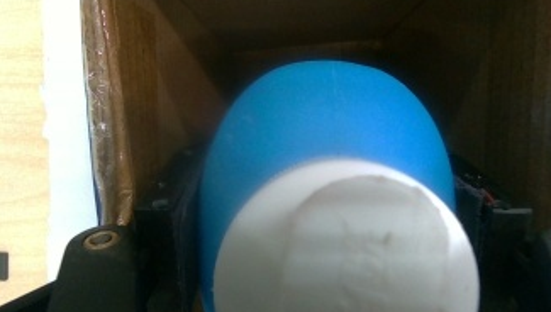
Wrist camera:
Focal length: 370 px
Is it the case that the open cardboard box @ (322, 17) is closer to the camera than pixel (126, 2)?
nope
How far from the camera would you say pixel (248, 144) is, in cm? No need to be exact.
7 centimetres
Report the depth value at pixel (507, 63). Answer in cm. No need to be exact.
9 centimetres
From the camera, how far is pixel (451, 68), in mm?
107 millimetres
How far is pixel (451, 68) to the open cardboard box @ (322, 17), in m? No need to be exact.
0.08 metres
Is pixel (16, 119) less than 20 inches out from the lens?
yep
